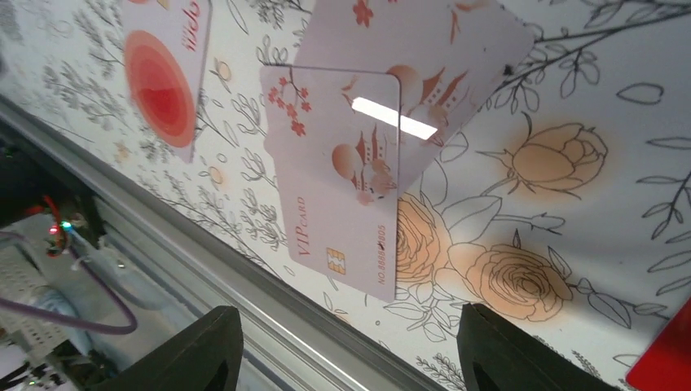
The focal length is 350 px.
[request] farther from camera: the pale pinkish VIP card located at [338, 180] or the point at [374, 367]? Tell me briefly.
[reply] It would be the point at [374, 367].
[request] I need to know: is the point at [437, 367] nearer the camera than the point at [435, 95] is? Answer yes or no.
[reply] No
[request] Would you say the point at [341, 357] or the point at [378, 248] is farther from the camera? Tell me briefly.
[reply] Farther: the point at [341, 357]
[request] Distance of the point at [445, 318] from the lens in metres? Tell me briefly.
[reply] I'd estimate 0.124 m.
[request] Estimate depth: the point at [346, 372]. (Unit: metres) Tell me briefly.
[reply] I'd say 0.179 m.
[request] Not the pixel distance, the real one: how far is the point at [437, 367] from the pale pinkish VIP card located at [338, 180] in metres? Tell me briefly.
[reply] Best guess: 0.085 m.
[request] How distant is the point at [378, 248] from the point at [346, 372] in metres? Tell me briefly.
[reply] My estimate is 0.089 m.
